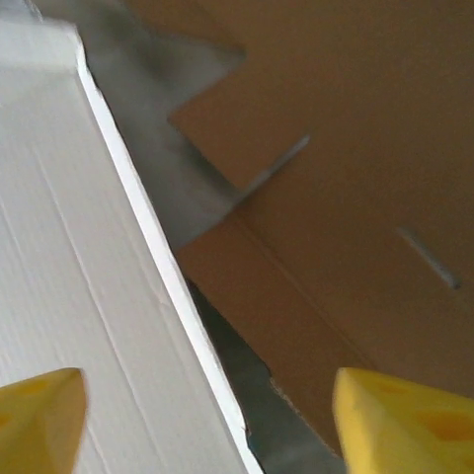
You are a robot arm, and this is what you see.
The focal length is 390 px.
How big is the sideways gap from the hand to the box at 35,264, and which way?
Roughly 8.2cm to the left.
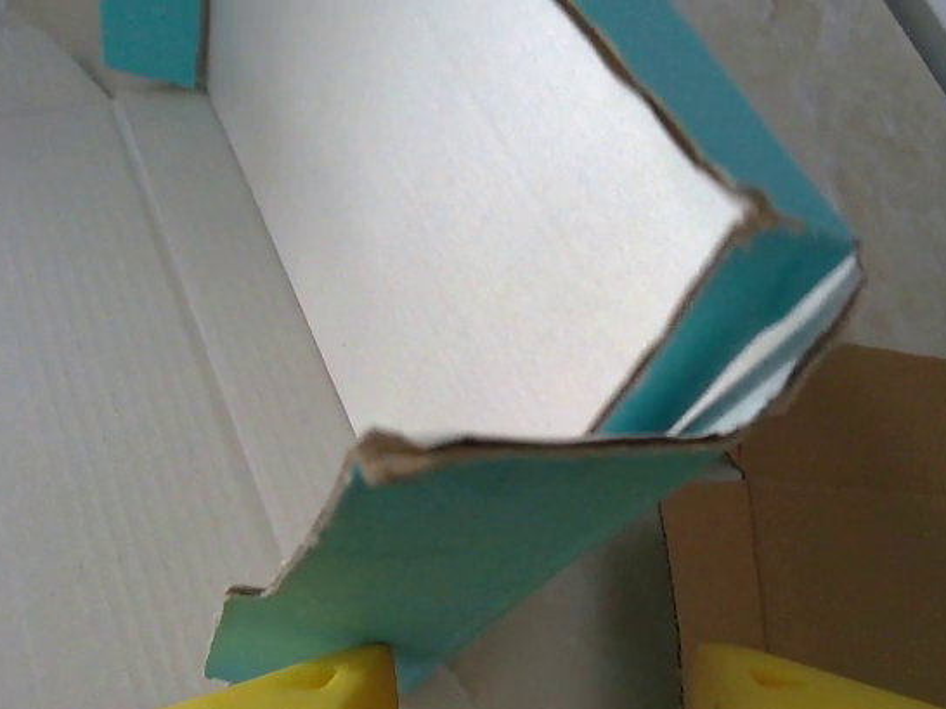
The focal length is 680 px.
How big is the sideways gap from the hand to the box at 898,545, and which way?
Roughly 10.0cm to the right.
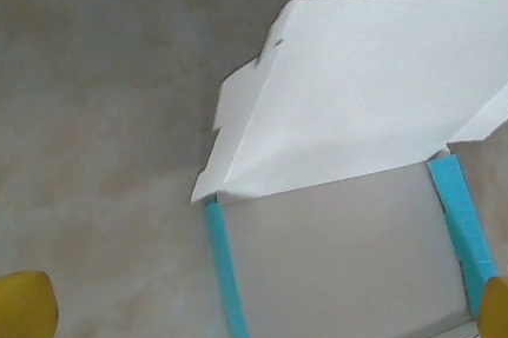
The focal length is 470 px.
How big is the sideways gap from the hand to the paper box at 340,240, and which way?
Roughly 5.3cm to the right.
